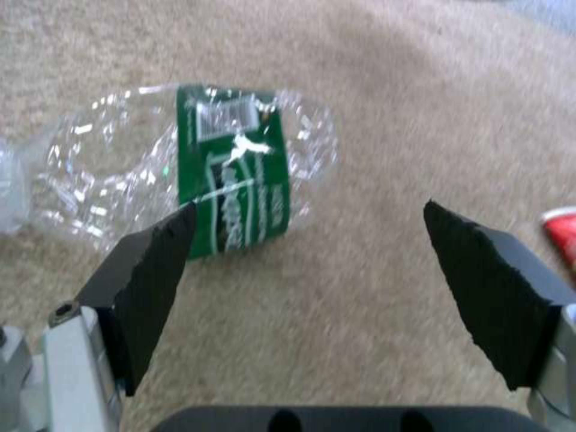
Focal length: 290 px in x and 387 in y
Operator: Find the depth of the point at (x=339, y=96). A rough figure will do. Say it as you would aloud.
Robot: eleven inches
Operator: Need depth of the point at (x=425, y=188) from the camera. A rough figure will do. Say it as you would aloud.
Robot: ten inches
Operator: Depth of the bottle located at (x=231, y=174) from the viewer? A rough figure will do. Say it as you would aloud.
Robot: five inches
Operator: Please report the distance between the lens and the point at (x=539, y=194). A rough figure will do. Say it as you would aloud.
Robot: eleven inches
